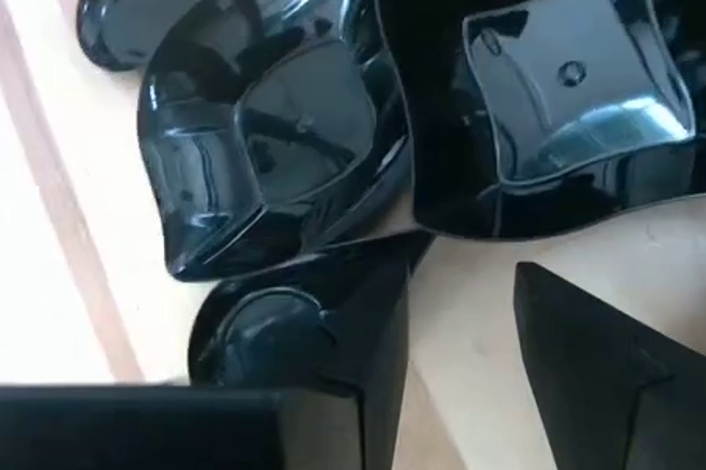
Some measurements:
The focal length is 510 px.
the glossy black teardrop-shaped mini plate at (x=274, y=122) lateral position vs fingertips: left by 1.9in
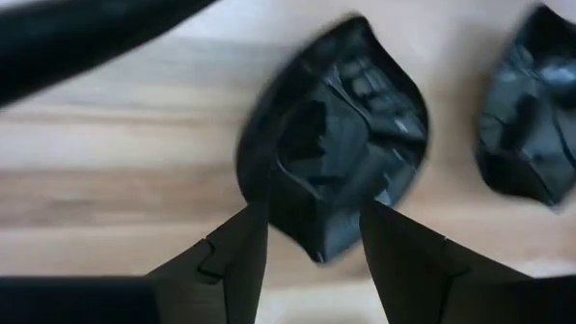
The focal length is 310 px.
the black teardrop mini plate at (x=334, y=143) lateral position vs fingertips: right by 0.4in
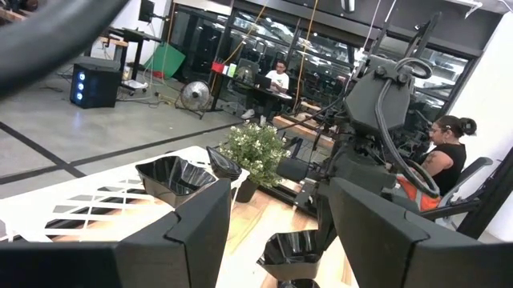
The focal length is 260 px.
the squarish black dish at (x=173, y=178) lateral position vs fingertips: left by 5.4in
